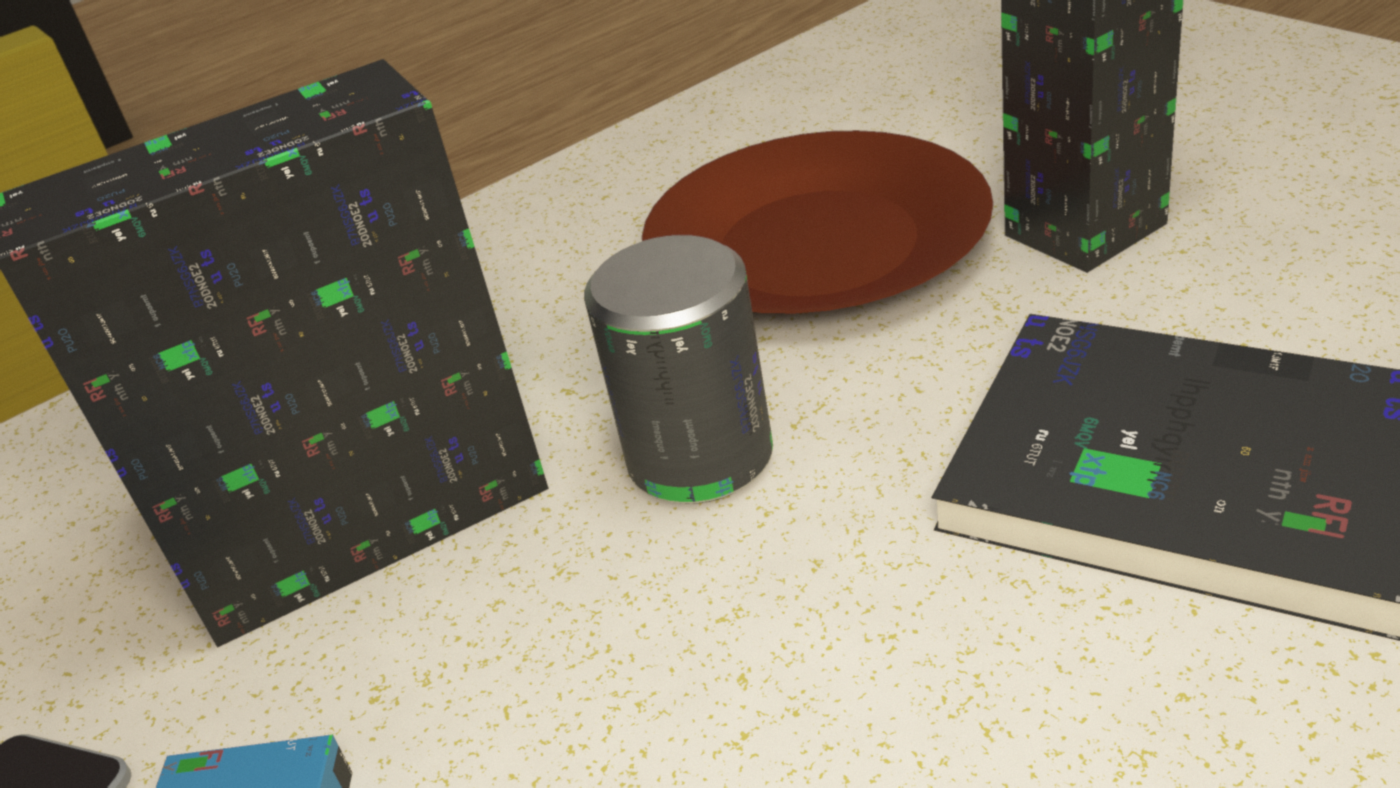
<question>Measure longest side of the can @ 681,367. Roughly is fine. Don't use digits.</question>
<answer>Five inches.</answer>
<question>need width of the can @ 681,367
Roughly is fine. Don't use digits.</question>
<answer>Three inches.</answer>
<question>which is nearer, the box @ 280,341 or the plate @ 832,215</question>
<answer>The box.</answer>
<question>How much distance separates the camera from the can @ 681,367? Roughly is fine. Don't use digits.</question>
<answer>Twenty-two inches.</answer>
